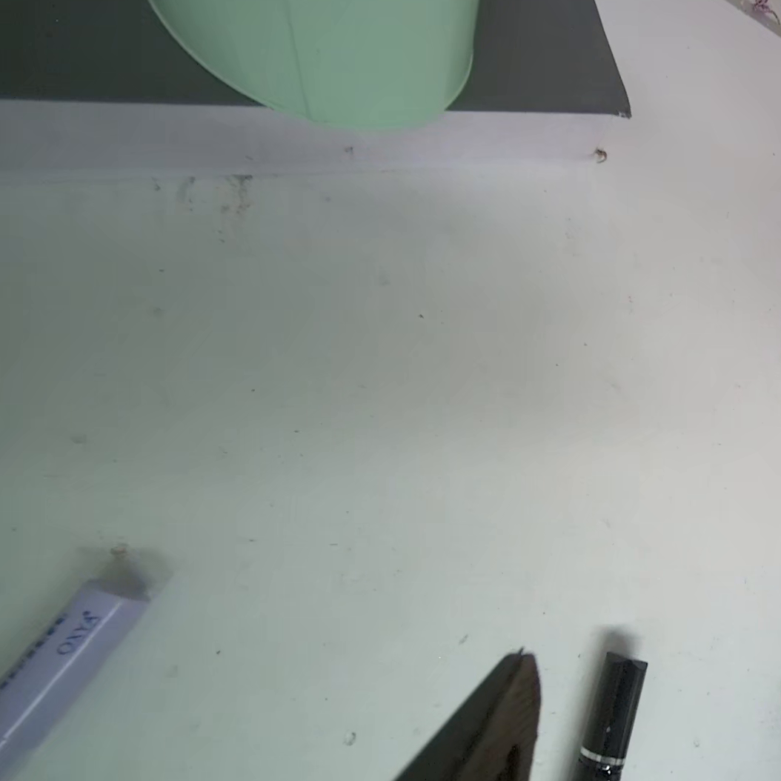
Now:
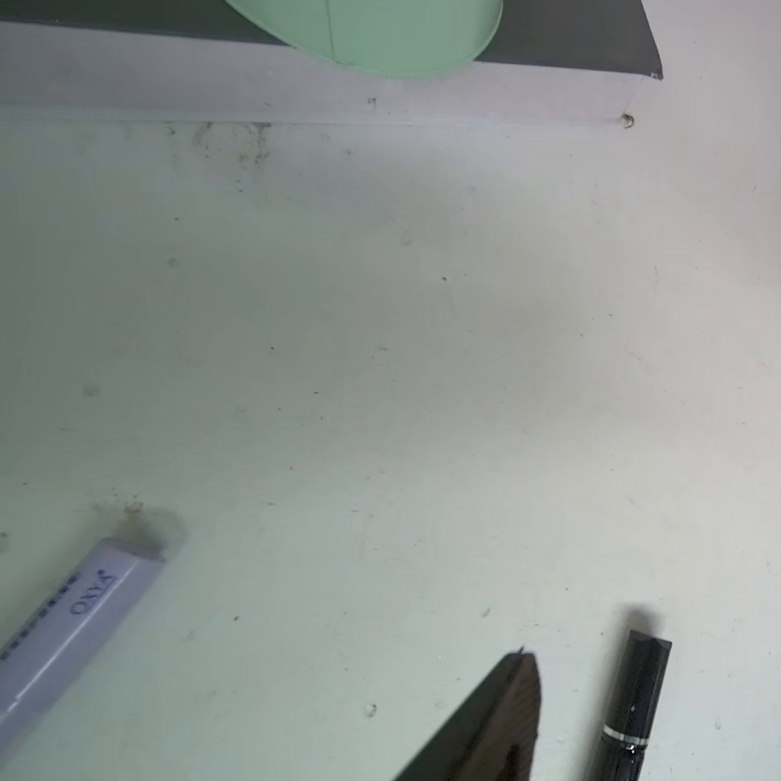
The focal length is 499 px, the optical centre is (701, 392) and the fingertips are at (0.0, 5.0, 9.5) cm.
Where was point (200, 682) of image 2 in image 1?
[183, 716]
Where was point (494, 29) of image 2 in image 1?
[464, 79]
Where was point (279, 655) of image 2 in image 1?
[260, 687]
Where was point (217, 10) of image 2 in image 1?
[198, 77]
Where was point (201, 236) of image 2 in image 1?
[185, 286]
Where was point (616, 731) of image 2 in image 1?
[592, 752]
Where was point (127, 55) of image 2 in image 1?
[114, 120]
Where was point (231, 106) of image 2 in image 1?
[213, 162]
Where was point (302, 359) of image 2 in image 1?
[283, 399]
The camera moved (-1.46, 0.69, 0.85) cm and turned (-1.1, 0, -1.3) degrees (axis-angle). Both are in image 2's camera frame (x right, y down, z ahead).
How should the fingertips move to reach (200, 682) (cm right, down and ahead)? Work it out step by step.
Same point in image 1: (183, 716)
Lens distortion: small
Corrected for the turn = (183, 716) rotated by (1.1, 0, 1.3) degrees = (182, 691)
Shift in x = 182 - 200 = -18 px
Pixels from centre = 182 - 701 = -519 px
Depth = (focal length * move right - pixels from centre * move ahead) / shift = (499 * (-1.46) - (-519) * 0.85) / (-18) = (-728.54 - (-441.15)) / (-18) = -287.39 / (-18) = 16.0 cm
Right of the camera ≈ -16.1 cm
Down from the camera ≈ 8.8 cm
Offset = (right, down, depth) - fingertips = (-16.1, 8.8, 16.0) - (0.0, 5.0, 9.5) = (-16.1, 3.8, 6.5) cm
Between the fingers? no
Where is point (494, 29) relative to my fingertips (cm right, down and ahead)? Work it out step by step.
Same point in image 1: (464, 79)
Lens distortion: small
Corrected for the turn = (464, 79) rotated by (1.1, 0, 1.3) degrees = (468, 60)
Shift in y = 60 - 29 = 31 px
Pixels from centre = 60 - 392 = -332 px
Depth = (focal length * move down - pixels from centre * move ahead) / shift = (499 * 0.69 - (-332) * 0.85) / 31 = (344.31 - (-282.2)) / 31 = 626.51 / 31 = 20.2 cm
Right of the camera ≈ -8.4 cm
Down from the camera ≈ -13.8 cm
Offset = (right, down, depth) - fingertips = (-8.4, -13.8, 20.2) - (0.0, 5.0, 9.5) = (-8.4, -18.8, 10.7) cm
Between the fingers? no
